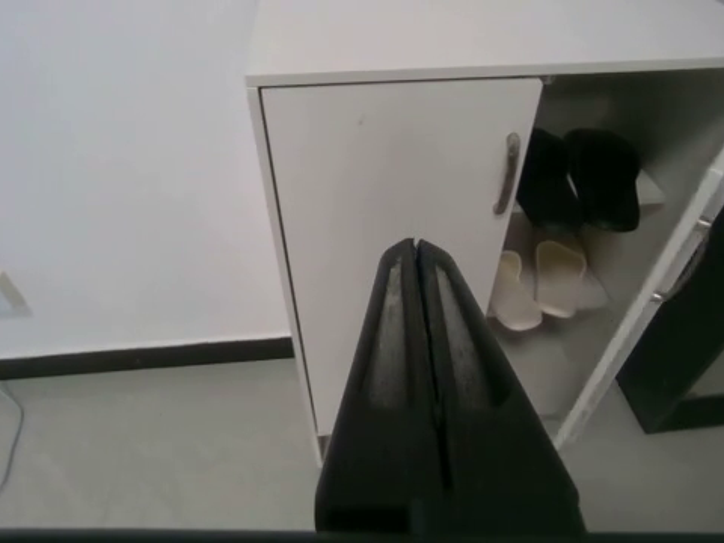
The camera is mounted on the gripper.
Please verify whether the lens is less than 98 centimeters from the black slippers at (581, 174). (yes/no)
yes
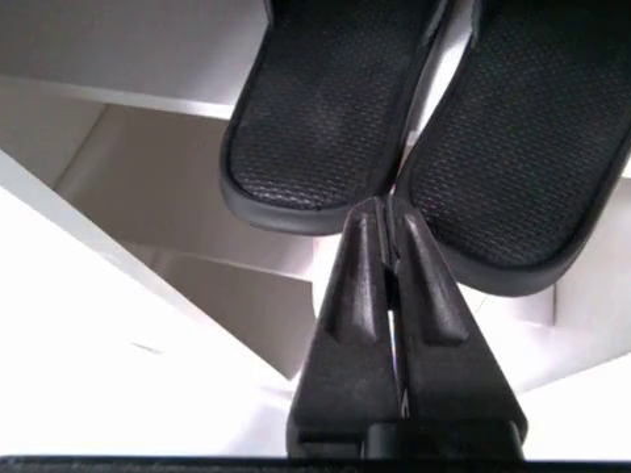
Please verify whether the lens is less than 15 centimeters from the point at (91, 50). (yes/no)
no
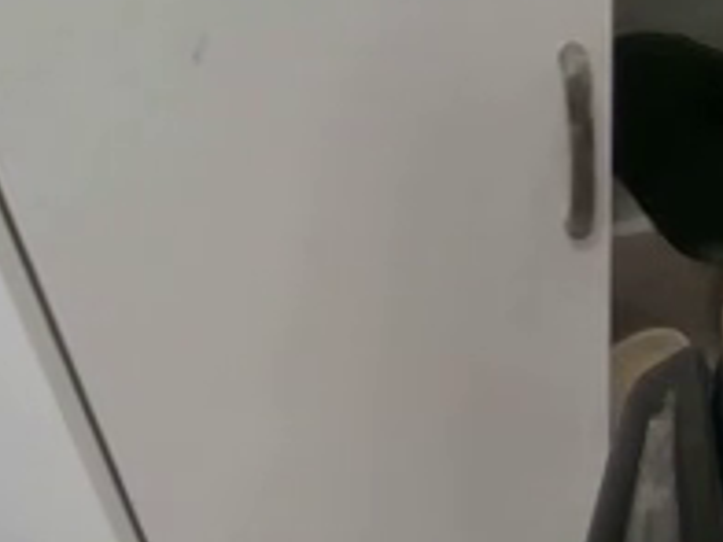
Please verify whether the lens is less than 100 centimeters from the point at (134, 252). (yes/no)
yes
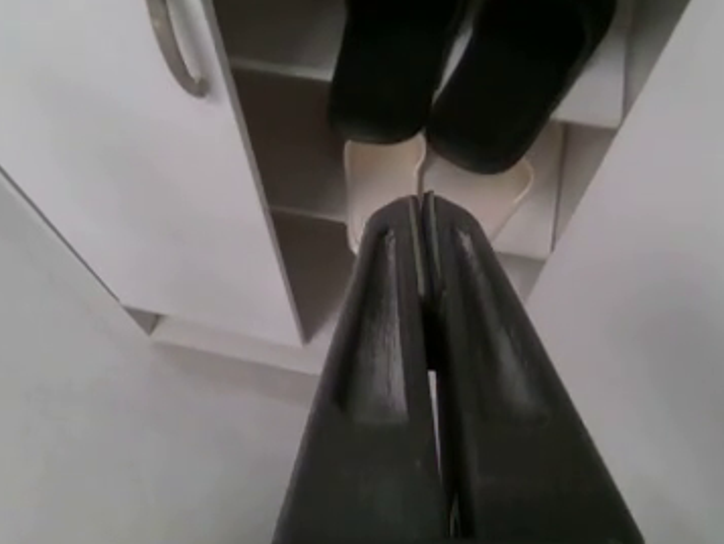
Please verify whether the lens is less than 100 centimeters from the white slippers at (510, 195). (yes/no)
yes
